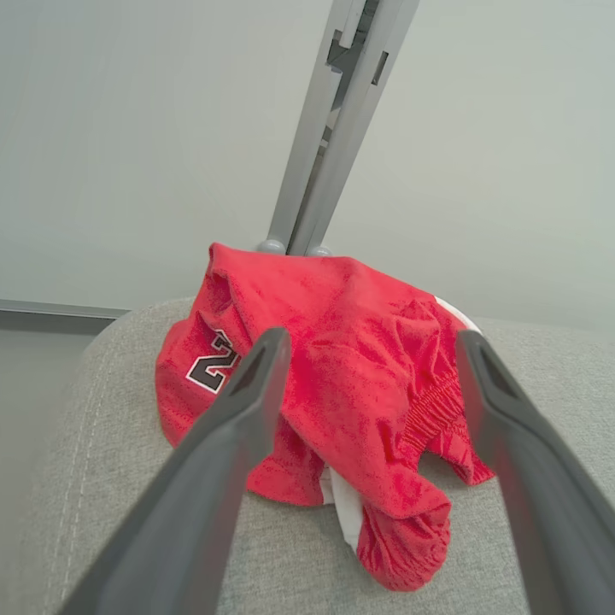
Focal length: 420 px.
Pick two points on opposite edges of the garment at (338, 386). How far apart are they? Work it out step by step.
True size: about 13.8 cm
Edges: (266, 496), (407, 284)
Size in the image = sqrt((407 - 266)^2 + (496 - 284)^2) = 255 px
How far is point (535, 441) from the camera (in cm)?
7.5
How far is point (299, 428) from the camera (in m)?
0.175
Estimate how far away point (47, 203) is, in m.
0.475
